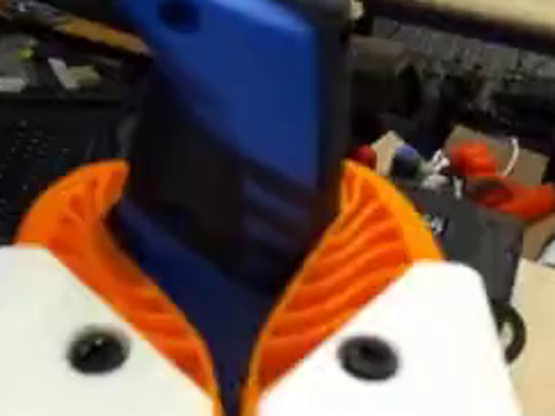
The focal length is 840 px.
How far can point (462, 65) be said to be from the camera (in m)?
3.283

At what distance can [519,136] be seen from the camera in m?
2.685

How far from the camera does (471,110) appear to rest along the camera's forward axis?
2.824 metres

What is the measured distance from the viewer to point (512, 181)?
118.8 cm

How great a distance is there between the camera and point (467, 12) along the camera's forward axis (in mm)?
2110

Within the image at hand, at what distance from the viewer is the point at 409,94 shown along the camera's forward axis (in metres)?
2.894

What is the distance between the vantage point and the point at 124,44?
1.468 meters

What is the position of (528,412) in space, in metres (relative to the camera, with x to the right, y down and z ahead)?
(0.199, 0.162, 0.712)

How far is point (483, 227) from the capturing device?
820 mm

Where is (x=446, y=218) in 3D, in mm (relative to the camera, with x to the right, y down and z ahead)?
(160, 8, 822)

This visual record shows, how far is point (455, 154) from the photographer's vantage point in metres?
1.224
